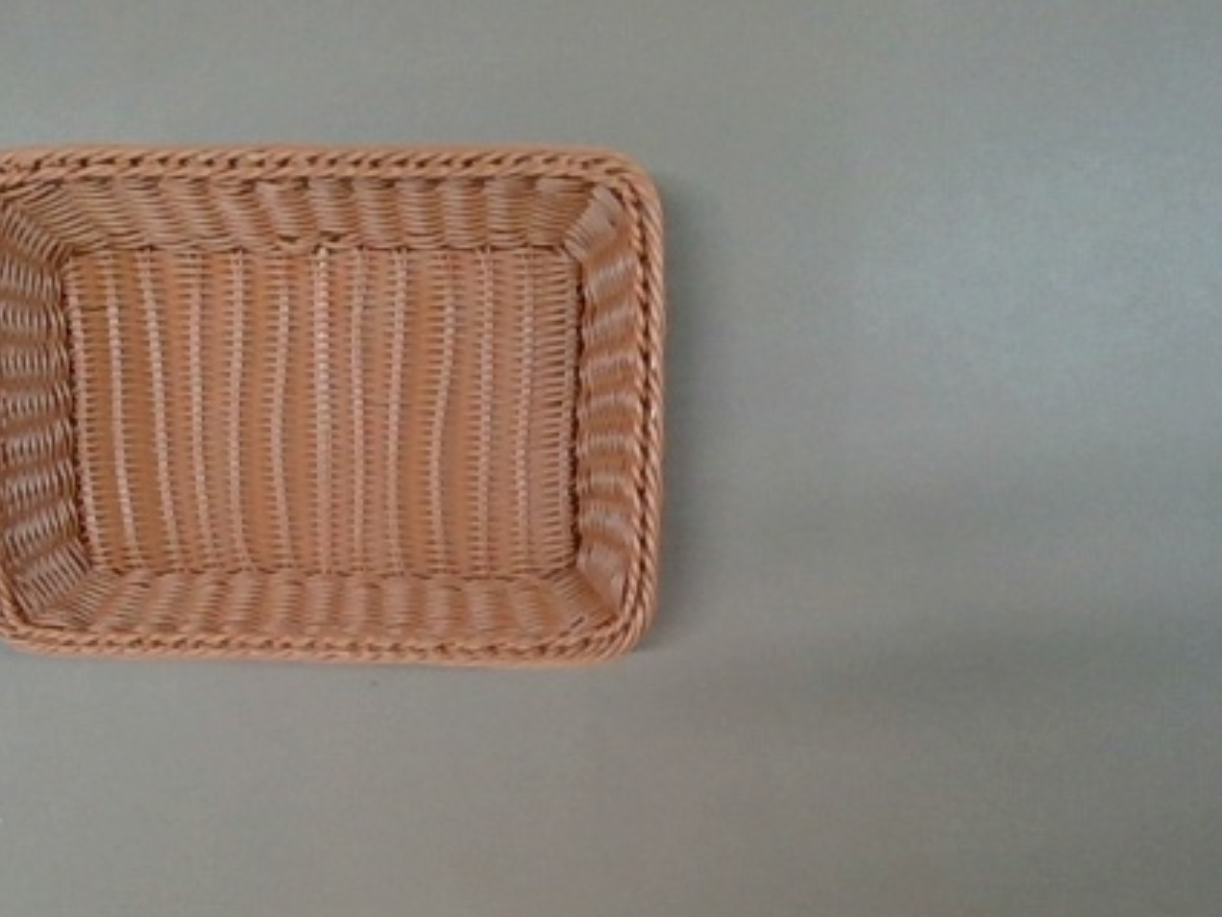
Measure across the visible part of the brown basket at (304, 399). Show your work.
Physical span ≈ 24.3 cm
Edge pixels: (305, 151), (305, 656)
Apparent span = 656 - 151 = 505 px
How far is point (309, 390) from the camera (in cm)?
59.8
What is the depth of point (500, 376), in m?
0.593
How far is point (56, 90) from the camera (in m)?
0.579
